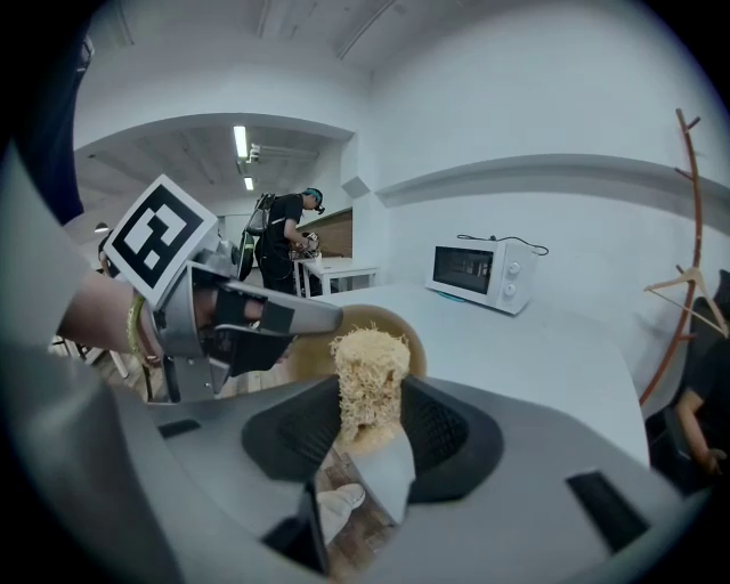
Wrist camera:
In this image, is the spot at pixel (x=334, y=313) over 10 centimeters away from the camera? yes
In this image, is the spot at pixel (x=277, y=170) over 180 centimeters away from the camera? yes
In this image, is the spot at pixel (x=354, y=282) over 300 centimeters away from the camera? no
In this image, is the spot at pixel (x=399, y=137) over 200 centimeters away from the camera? no
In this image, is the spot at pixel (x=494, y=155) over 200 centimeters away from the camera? no
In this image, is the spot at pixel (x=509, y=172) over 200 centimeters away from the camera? no
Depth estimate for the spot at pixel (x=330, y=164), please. 260 centimeters
